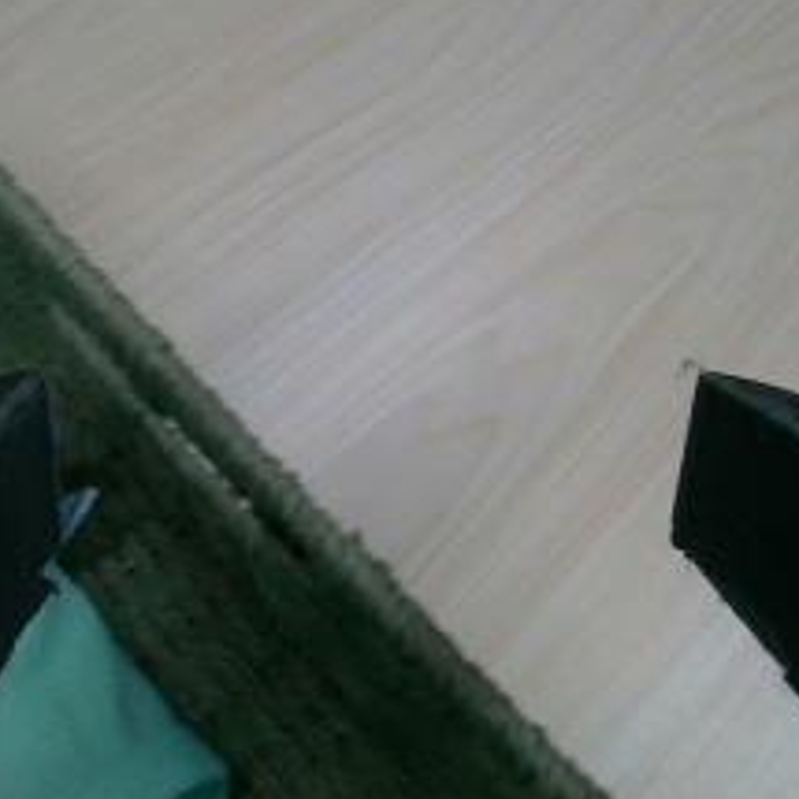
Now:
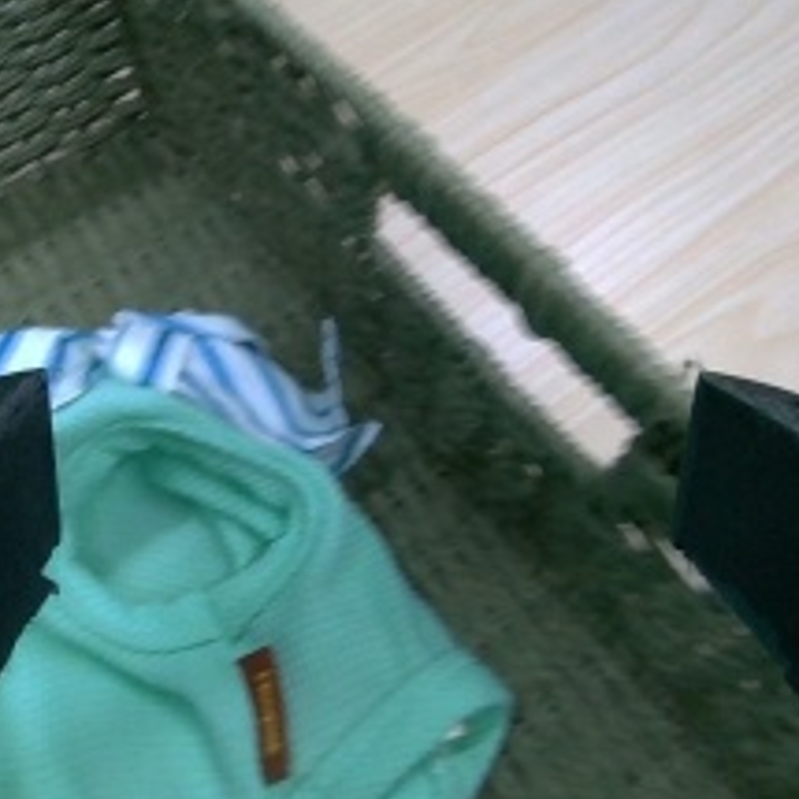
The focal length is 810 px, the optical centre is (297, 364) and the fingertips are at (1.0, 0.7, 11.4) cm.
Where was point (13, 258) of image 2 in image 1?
out of view
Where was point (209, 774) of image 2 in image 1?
out of view
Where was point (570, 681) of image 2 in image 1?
[298, 741]
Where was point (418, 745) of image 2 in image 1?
out of view
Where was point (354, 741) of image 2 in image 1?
out of view
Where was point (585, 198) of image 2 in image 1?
[340, 229]
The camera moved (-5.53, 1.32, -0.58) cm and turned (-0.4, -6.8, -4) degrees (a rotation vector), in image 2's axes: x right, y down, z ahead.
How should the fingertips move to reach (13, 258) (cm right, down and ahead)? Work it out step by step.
In image 1: out of view, so can't triangulate
Estimated depth ≈ 29.8 cm
Right of the camera = (x - centre x) · depth / focal length = (13 - 297) · 29.8 / 810 = -10.4 cm
Down from the camera = (y - centre y) · depth / focal length = (258 - 364) · 29.8 / 810 = -3.9 cm
From the fingertips = (right, down, depth) - fingertips = (-10.4, -3.9, 29.8) - (1.0, 0.7, 11.4) = (-11.4, -4.6, 18.4) cm
Between the fingers? no
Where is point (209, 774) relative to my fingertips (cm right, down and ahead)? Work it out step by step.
In image 1: out of view, so can't triangulate
Estimated depth ≈ 19.4 cm
Right of the camera = (x - centre x) · depth / focal length = (209 - 297) · 19.4 / 810 = -2.1 cm
Down from the camera = (y - centre y) · depth / focal length = (774 - 364) · 19.4 / 810 = 9.8 cm
From the fingertips = (right, down, depth) - fingertips = (-2.1, 9.8, 19.4) - (1.0, 0.7, 11.4) = (-3.1, 9.1, 8.0) cm
Between the fingers? no
